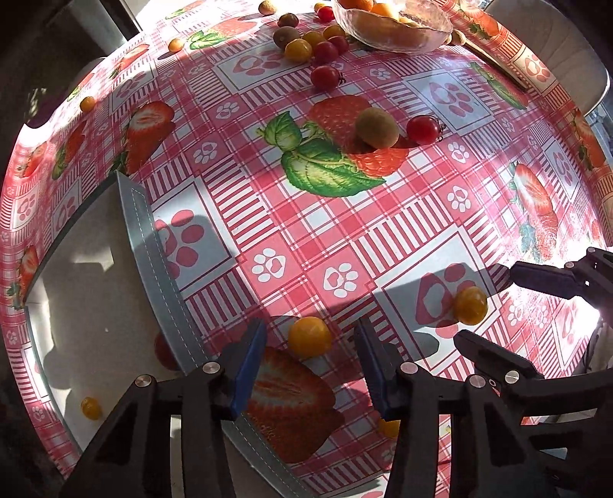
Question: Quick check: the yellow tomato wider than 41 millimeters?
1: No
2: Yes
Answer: 1: No

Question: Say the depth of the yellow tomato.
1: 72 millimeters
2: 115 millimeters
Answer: 2: 115 millimeters

